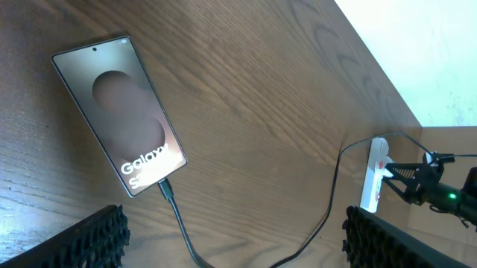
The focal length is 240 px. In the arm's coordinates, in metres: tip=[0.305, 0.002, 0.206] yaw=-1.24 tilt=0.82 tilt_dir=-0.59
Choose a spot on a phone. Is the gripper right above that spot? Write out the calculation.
Phone: pixel (100, 68)
Where the gripper would land: (111, 166)
Gap right in the picture ~ -0.012 m
Gap up in the picture ~ 0.099 m
Picture right, in the arm's axes = (cos(yaw), sin(yaw)) = (cos(-1.24), sin(-1.24)) = (0.325, -0.946)
Picture up, in the arm's axes = (-sin(yaw), cos(yaw)) = (0.946, 0.325)
Move = gap right * picture right + gap up * picture up = -0.012 * (0.325, -0.946) + 0.099 * (0.946, 0.325) = (0.090, 0.044) m
New position = tip + move = (0.305, 0.002) + (0.090, 0.044) = (0.395, 0.046) m
Distance to move = sqrt(0.090**2 + 0.044**2) = 0.100 m
Lined up (within 0.02 m)? 0.100 >= 0.02, so no
